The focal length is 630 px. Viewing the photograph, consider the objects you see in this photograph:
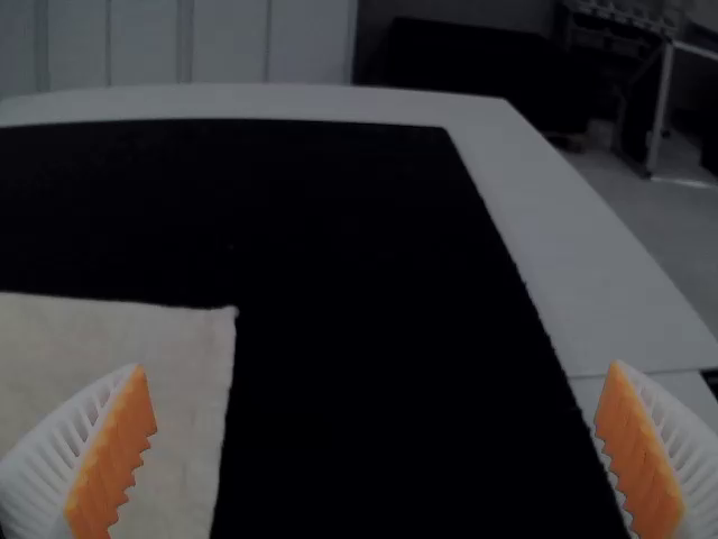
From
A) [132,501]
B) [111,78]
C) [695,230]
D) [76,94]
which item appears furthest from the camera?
[111,78]

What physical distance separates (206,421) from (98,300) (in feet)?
0.535

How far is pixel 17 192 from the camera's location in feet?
1.979

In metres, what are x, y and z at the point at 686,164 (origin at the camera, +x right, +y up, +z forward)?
(1.943, 0.710, 3.249)

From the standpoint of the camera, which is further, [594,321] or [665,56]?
[665,56]

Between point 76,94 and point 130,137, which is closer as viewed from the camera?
point 130,137

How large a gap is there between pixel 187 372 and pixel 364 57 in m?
3.570

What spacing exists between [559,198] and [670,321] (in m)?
0.260

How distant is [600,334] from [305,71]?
3082 millimetres

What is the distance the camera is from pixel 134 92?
39.24 inches

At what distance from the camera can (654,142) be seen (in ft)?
9.349

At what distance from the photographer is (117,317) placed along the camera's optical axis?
0.427m

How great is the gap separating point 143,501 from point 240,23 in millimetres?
3239

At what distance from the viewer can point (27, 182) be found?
2.060 feet

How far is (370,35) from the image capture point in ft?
11.736

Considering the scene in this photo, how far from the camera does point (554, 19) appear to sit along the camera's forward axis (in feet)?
11.391

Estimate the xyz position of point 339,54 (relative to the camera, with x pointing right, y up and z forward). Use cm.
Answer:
(-15.4, 125.3, 323.7)

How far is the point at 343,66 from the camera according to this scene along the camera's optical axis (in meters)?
3.276

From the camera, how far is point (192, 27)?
3.066 m

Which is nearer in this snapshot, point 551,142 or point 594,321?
point 594,321

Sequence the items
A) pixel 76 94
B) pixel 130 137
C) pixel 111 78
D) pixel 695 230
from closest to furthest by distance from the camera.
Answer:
pixel 130 137, pixel 76 94, pixel 695 230, pixel 111 78

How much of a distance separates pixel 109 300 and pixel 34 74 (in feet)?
11.032

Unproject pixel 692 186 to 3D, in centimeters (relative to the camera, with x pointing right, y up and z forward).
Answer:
(181.3, 52.4, 297.1)
